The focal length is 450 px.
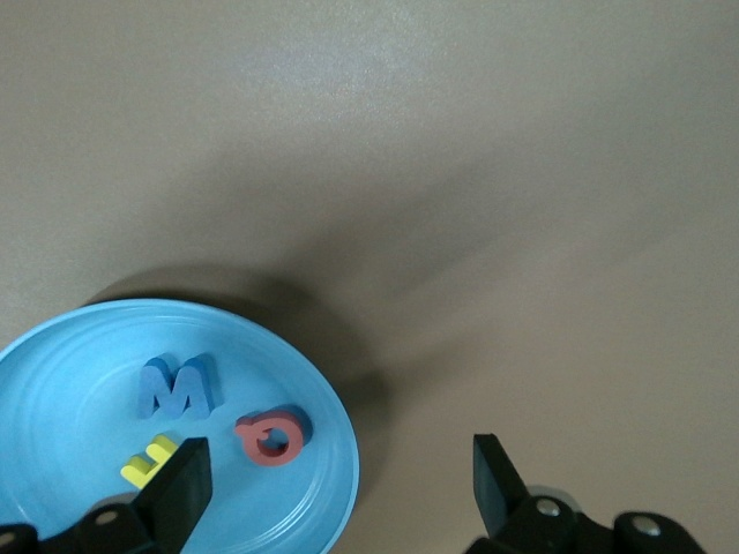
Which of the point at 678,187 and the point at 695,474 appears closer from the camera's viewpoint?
the point at 678,187

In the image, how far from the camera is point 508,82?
8.23 inches

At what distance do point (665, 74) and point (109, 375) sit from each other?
31.8cm

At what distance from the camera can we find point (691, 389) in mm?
271

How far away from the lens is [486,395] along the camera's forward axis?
0.260m

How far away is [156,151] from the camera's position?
20.6 centimetres

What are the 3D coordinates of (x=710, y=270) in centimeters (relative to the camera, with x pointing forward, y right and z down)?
(24.7, 18.9, -0.5)

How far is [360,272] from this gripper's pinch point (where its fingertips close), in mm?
92

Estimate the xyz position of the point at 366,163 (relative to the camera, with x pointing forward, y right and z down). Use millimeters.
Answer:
(215, -3, -56)

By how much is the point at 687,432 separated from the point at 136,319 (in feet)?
1.088

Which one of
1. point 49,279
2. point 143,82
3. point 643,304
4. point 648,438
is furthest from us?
point 648,438

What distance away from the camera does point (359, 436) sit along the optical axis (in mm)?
261

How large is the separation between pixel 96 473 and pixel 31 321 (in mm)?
94

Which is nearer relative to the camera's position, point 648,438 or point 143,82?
point 143,82

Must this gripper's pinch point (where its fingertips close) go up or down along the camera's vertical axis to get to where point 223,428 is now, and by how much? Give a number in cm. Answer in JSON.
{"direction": "down", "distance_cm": 2.4}

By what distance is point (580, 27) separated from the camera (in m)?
0.204

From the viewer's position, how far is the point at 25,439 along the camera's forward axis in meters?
0.236

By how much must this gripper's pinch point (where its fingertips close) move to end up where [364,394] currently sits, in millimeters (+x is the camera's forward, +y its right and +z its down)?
(89, 6, 5)

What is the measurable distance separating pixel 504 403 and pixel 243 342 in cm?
15.3

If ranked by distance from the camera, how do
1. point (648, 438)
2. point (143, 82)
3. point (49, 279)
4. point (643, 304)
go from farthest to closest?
point (648, 438)
point (643, 304)
point (49, 279)
point (143, 82)

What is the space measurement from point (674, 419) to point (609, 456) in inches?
1.83

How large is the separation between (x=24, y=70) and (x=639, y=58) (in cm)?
27.8

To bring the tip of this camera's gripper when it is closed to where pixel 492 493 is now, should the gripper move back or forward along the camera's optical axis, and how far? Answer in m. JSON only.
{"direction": "back", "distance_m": 0.040}

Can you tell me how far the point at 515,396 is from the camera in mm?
262

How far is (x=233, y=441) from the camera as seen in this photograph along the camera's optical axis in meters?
0.252

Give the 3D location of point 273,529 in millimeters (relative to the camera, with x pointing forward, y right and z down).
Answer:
(267, -60, 151)

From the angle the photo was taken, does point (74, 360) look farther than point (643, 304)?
No
